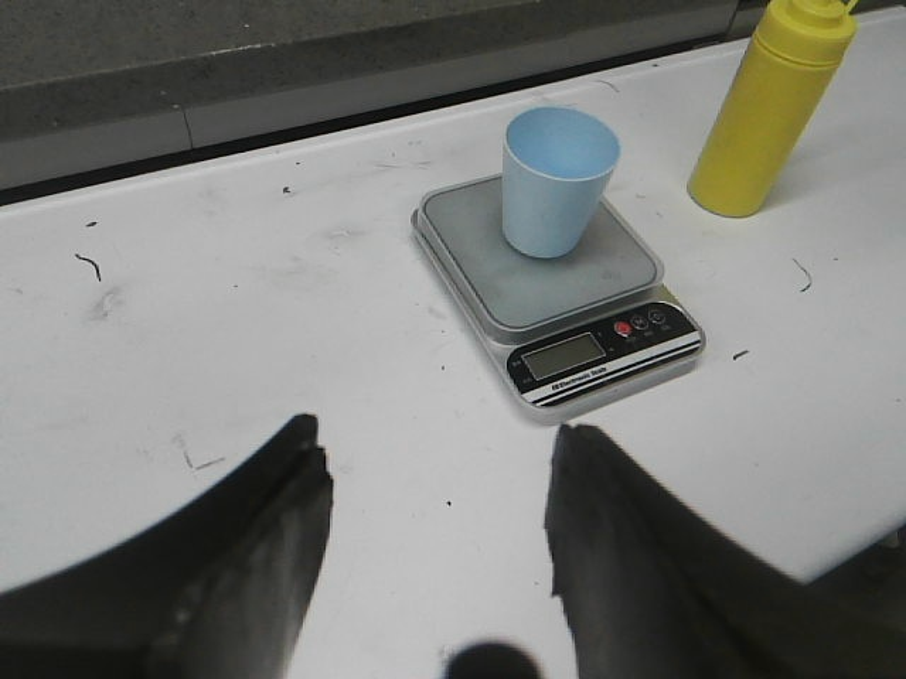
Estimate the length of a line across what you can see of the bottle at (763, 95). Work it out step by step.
True span ≈ 6.0 cm
Opposite edges: (734, 81), (809, 118)
Span in the image = sqrt((809 - 734)^2 + (118 - 81)^2) = 84 px
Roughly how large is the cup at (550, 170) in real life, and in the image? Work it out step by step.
True span ≈ 9.9 cm
Opposite edges: (517, 249), (576, 111)
Span in the image = sqrt((576 - 517)^2 + (249 - 111)^2) = 150 px
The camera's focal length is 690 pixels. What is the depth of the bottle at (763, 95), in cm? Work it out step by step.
Depth = focal length * true span / span in the image = 690 * 6.0 / 84 = 49.3 cm
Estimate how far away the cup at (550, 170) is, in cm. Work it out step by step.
Depth = focal length * true span / span in the image = 690 * 9.9 / 150 = 45.5 cm
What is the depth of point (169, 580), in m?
0.069
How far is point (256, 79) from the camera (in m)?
0.552
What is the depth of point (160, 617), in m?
0.062
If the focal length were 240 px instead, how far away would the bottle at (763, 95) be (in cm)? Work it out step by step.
Depth = focal length * true span / span in the image = 240 * 6.0 / 84 = 17.1 cm
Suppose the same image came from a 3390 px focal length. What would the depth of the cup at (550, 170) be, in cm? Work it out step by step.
Depth = focal length * true span / span in the image = 3390 * 9.9 / 150 = 223.7 cm
